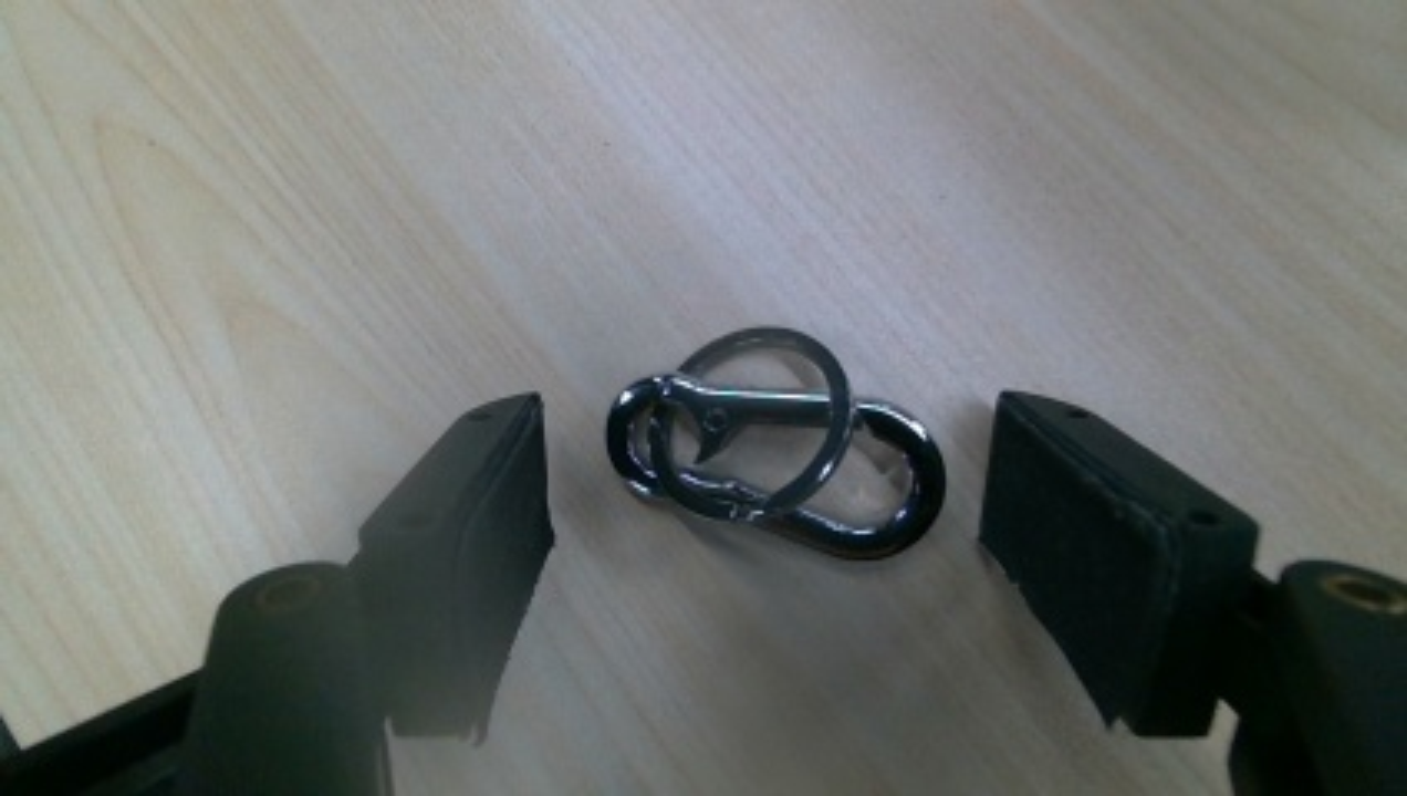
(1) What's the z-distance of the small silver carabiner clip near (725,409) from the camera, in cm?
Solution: 10.6 centimetres
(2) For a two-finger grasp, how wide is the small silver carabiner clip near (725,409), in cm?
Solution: 2.8 centimetres
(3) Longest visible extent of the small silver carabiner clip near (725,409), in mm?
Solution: 47 millimetres
